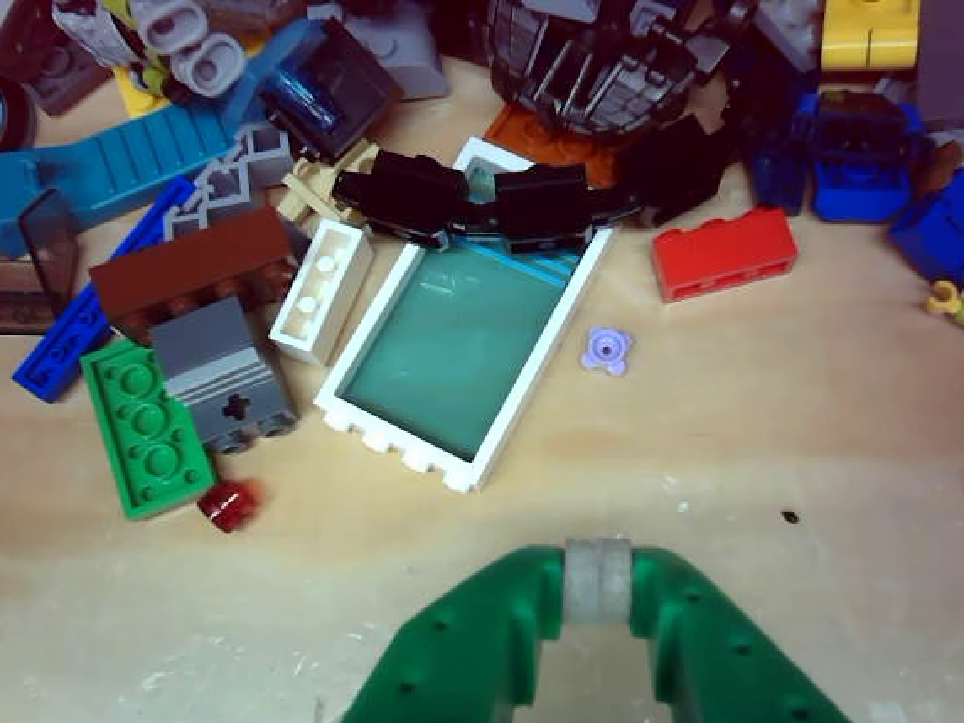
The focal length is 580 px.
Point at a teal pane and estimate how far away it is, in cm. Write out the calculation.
Position in the image: (449, 353)
Endpoints: (406, 428), (500, 254)
Size in pixels = √((500 − 406)² + (428 − 254)²) = 198 px
True size ≈ 5.7 cm
Distance from the camera = focal length × true size ÷ size in pixels = 580 × 5.7 ÷ 198 = 16.7 cm
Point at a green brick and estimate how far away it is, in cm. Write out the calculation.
Position in the image: (160, 464)
Endpoints: (112, 345), (175, 505)
Size in pixels = √((175 − 112)² + (505 − 345)²) = 172 px
True size ≈ 4.8 cm
Distance from the camera = focal length × true size ÷ size in pixels = 580 × 4.8 ÷ 172 = 16.2 cm
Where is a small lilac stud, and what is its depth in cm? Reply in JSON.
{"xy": [609, 344], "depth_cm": 16.2}
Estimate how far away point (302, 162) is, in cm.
16.6
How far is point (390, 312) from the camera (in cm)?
16.6
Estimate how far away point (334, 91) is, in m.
0.16
